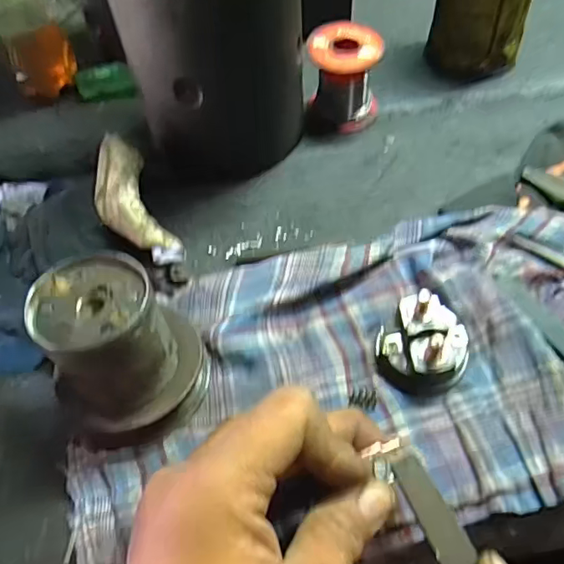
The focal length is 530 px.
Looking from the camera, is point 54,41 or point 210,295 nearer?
point 210,295

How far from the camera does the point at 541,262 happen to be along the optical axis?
294 millimetres

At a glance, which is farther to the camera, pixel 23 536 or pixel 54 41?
pixel 54 41

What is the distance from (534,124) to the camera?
15.56 inches

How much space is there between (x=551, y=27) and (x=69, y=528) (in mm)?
536

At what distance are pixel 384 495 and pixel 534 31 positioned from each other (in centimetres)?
44.7

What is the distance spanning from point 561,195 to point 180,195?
0.815 feet

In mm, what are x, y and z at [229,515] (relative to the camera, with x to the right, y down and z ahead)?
(-16, 74, 167)

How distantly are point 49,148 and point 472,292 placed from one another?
0.32 meters

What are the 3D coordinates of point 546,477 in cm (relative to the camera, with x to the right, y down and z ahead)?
(12.0, 8.9, 23.3)

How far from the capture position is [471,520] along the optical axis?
0.750 feet

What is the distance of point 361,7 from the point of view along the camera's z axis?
53.1 centimetres

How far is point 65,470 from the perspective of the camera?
0.26 meters

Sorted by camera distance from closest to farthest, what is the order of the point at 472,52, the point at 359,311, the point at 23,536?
the point at 23,536 < the point at 359,311 < the point at 472,52

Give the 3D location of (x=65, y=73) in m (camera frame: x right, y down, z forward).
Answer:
(-0.173, -0.166, 0.435)

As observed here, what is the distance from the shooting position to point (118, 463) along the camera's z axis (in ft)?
0.84

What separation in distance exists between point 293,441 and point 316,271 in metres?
0.14

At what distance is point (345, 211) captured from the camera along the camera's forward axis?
354 millimetres

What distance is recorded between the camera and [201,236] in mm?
348

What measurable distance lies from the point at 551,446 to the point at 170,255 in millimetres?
224

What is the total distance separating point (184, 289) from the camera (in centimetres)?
31.4

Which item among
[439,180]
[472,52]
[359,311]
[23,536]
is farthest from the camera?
[472,52]

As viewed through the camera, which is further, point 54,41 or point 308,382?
point 54,41
